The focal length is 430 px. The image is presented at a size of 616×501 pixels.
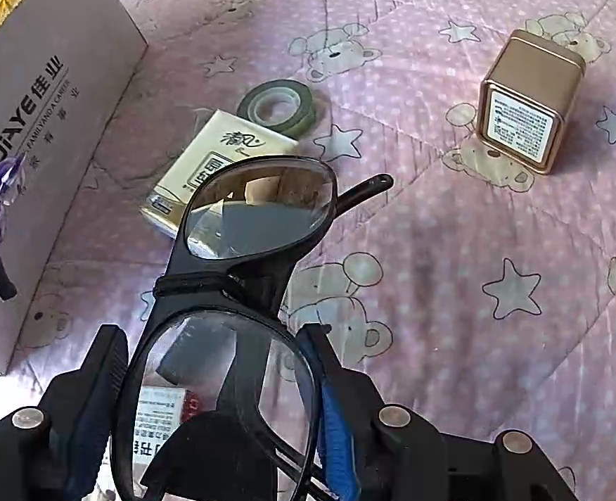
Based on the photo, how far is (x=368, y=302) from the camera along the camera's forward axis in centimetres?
19.6

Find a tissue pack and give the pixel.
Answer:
(191,170)

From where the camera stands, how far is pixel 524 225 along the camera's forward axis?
7.69 inches

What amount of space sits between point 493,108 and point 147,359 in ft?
0.631

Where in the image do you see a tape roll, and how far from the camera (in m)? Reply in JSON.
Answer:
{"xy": [280, 101], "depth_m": 0.263}

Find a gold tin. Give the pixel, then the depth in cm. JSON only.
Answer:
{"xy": [530, 101], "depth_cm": 17.6}

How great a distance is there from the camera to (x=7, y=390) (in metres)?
0.207

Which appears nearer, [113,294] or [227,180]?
[227,180]

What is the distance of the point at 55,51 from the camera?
22.4cm

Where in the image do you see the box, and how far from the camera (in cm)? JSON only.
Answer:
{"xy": [13, 140], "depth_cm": 20.1}

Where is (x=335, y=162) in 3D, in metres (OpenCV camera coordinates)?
(0.016, -0.047, 0.235)

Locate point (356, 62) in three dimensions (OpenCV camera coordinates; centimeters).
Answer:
(3.7, -12.2, 26.8)

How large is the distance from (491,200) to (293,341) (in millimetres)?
147

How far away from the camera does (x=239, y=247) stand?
0.427 ft

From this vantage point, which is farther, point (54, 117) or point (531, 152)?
point (54, 117)

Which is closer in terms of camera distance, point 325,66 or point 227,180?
point 227,180

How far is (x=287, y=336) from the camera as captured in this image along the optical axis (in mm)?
106

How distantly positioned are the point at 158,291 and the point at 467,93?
214 millimetres

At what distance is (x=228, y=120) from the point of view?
228 millimetres

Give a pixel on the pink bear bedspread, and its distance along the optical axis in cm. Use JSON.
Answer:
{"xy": [527, 309], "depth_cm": 17.8}

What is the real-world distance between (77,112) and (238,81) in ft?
0.378

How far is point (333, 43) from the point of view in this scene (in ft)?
0.928
